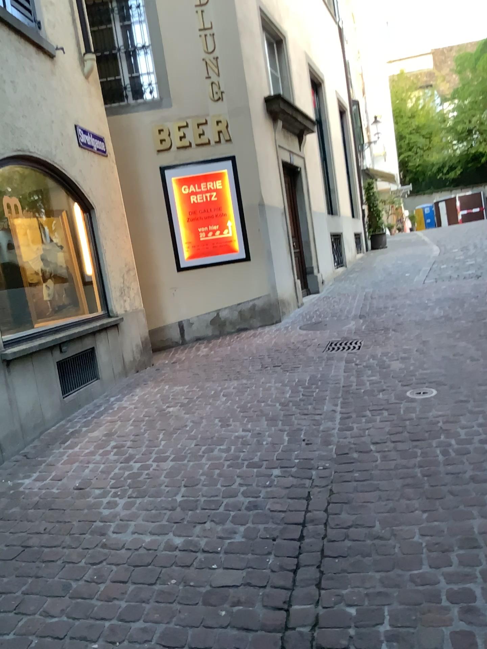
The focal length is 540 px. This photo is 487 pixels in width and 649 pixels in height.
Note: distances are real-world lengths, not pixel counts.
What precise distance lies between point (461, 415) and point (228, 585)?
1905 millimetres

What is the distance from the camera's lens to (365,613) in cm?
183

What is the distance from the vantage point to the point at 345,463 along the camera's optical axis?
2953mm

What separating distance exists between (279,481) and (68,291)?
9.33 feet

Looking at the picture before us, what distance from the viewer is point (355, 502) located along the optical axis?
254cm

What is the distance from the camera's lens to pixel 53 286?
4602 millimetres

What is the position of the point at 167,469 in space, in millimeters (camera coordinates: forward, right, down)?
(3143, -434, 878)

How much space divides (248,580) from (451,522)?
0.87 meters

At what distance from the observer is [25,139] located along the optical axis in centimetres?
432

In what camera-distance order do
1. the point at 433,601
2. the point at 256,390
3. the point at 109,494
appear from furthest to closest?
the point at 256,390
the point at 109,494
the point at 433,601

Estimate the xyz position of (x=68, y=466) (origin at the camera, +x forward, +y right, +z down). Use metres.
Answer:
(3.32, -1.06, 0.91)

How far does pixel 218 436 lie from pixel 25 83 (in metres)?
3.19

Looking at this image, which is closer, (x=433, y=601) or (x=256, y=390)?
(x=433, y=601)

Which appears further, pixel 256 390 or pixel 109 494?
pixel 256 390

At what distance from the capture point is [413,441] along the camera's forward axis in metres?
3.09

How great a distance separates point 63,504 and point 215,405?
1.61m

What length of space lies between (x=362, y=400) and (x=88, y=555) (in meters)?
2.25

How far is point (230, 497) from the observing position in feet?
8.95

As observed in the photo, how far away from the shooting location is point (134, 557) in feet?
7.56

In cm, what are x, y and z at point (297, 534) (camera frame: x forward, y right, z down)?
(234, 23, 94)

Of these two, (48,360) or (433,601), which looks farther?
(48,360)

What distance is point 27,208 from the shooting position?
171 inches

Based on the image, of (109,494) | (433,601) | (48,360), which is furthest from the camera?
(48,360)
